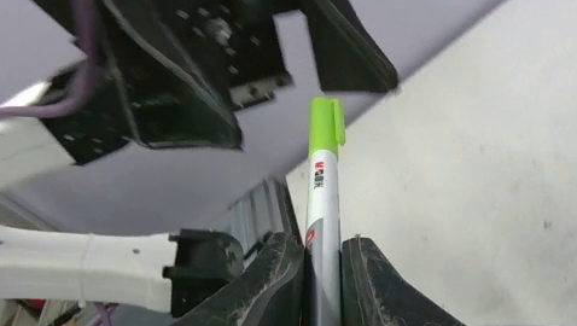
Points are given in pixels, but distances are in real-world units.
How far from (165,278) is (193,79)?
0.31 meters

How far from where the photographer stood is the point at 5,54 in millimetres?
681

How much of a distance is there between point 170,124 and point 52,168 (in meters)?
0.19

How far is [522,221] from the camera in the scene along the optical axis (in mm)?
461

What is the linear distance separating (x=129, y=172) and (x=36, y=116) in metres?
0.41

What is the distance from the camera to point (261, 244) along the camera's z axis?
724mm

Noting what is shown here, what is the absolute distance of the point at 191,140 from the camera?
268 millimetres

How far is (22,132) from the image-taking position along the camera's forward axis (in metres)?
0.40

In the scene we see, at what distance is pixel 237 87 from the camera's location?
328 mm

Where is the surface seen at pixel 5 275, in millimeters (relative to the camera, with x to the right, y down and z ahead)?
(-257, 103, 495)

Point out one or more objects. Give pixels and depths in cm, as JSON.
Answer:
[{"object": "marker", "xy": [321, 219], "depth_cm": 15.4}]

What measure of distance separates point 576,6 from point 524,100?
0.15m

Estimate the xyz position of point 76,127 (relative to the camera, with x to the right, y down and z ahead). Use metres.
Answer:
(-0.152, -0.025, 0.393)

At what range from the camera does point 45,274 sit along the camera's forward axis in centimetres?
50.0

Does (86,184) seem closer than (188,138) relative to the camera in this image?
No

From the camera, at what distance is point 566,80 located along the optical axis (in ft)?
1.76

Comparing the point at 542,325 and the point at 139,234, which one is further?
the point at 139,234

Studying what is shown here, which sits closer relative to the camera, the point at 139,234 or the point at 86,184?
the point at 86,184
